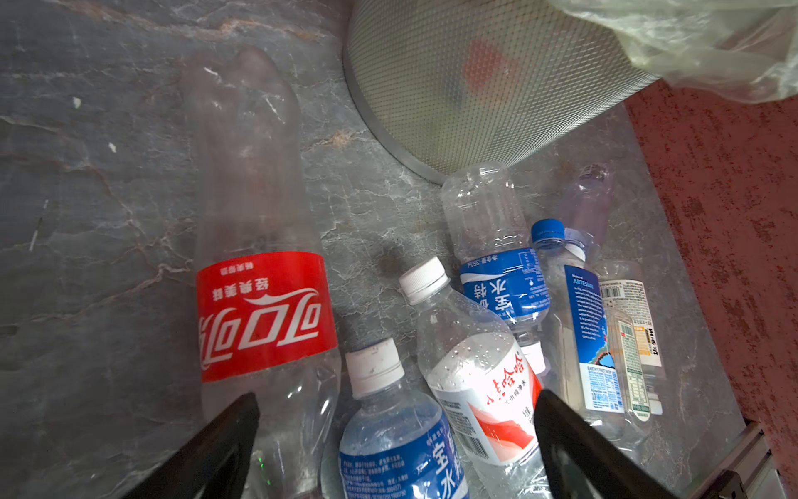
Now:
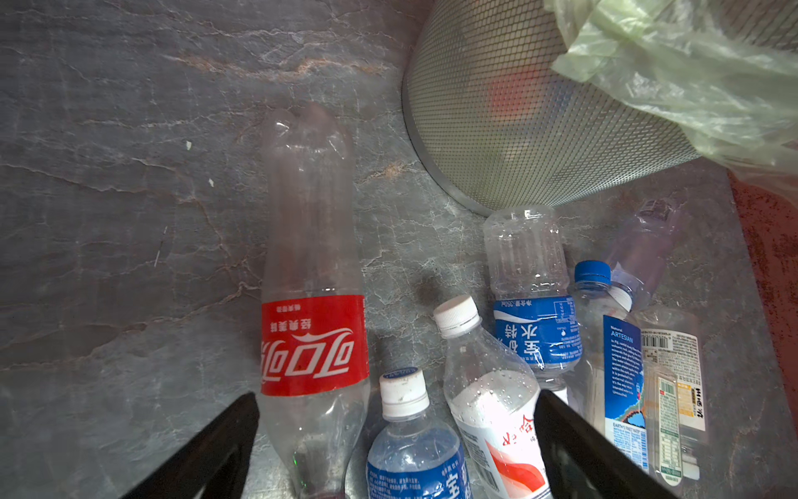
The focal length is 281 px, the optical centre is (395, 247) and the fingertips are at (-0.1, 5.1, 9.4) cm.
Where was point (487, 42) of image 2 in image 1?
out of view
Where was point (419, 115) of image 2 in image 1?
[364, 78]
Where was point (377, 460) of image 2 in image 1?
[350, 447]
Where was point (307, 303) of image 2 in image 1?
[262, 260]
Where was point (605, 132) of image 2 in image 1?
[549, 63]
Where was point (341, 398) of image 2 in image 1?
[312, 371]
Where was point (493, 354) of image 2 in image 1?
[465, 319]
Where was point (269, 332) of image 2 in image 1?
[211, 302]
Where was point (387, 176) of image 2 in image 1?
[335, 144]
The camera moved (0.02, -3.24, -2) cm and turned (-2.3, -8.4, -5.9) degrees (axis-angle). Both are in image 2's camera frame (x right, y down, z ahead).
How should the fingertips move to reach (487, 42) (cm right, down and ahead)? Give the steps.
In image 1: out of view, so can't triangulate
Depth by eye ≈ 17.4 cm
Right of the camera ≈ 5.7 cm
Down from the camera ≈ -11.9 cm
From the fingertips = (right, down, depth) − fingertips = (5.7, -11.9, 17.4) − (-0.1, 5.1, 9.4) = (5.8, -17.0, 8.0) cm
If I closed now, would that point be between the fingertips? no
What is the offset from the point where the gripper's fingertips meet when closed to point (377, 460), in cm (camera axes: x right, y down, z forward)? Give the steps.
In image 1: (350, 447)
Lens distortion: small, but non-square pixels can throw off triangulation
Depth by eye ≈ 16.8 cm
Right of the camera ≈ -1.1 cm
Down from the camera ≈ 11.9 cm
From the fingertips = (right, down, depth) − fingertips = (-1.1, 11.9, 16.8) − (-0.1, 5.1, 9.4) = (-1.0, 6.8, 7.4) cm
If I closed now, would that point be between the fingertips? no
